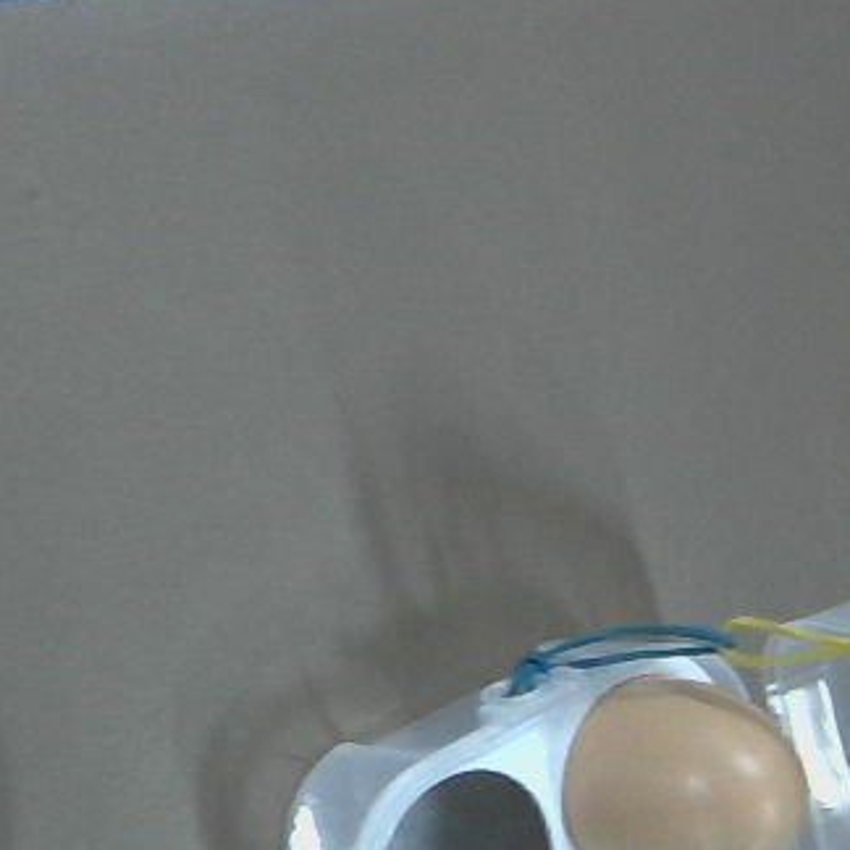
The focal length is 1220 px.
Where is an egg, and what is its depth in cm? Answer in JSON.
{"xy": [686, 801], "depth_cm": 23.2}
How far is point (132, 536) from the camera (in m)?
0.241
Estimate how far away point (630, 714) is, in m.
0.243
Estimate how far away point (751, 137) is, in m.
0.324
